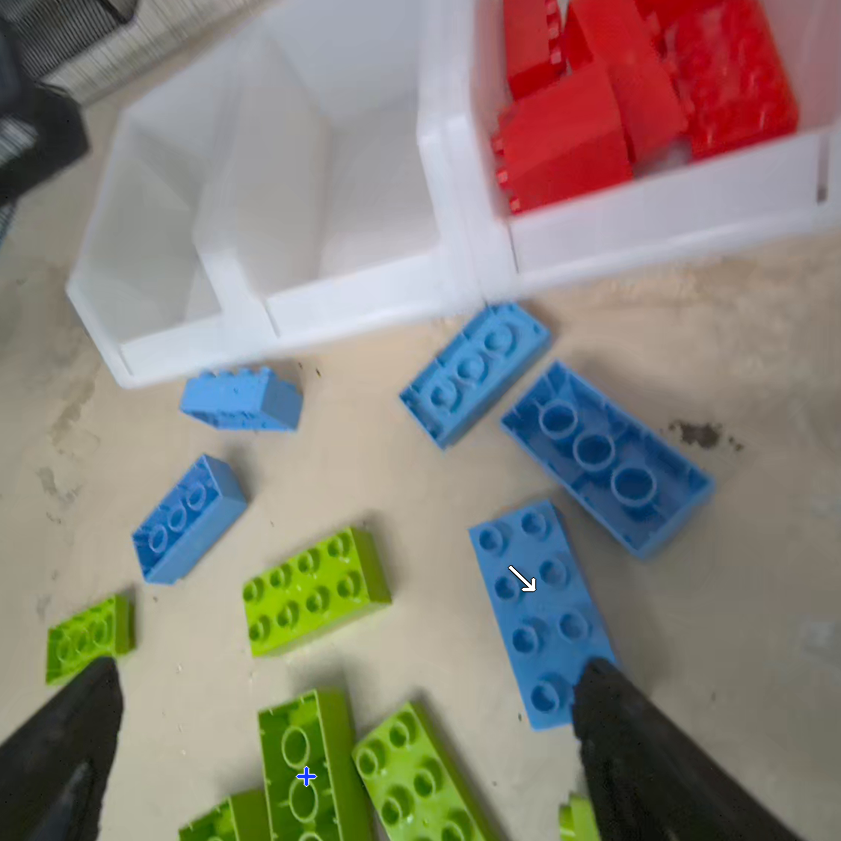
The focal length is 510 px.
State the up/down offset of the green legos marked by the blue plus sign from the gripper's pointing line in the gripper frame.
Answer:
11.4 centimeters down.
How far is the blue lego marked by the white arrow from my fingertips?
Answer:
Approximately 10.1 centimeters.
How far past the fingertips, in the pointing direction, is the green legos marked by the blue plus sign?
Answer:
Approximately 5.1 centimeters.
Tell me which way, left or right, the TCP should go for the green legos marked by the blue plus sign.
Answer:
Left.
